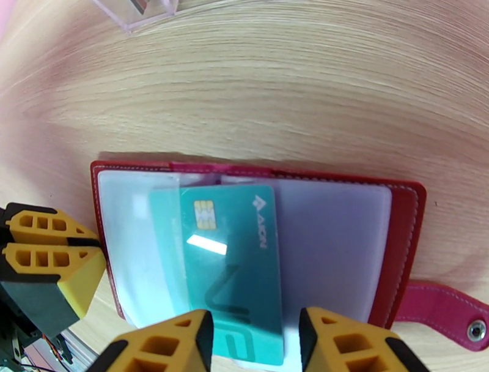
Sweeping the red wallet away from the teal credit card at <228, 256> means moving it which way in the image, right or left? Answer: Right.
To close up the packing gap between the gripper and the red wallet, which direction should the red wallet be pushed, as seen from the camera, left or right? Answer: Left.
